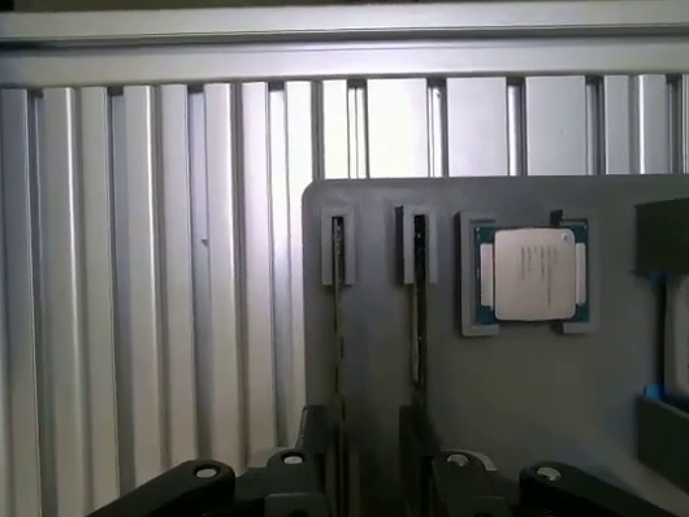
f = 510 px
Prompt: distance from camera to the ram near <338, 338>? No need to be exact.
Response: about 24 centimetres

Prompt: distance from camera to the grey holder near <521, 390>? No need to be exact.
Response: about 25 centimetres

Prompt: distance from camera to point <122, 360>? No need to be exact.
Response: about 25 centimetres

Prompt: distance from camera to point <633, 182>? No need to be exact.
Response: about 25 centimetres

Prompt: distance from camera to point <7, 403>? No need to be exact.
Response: about 25 centimetres

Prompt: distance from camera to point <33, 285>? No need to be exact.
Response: about 25 centimetres

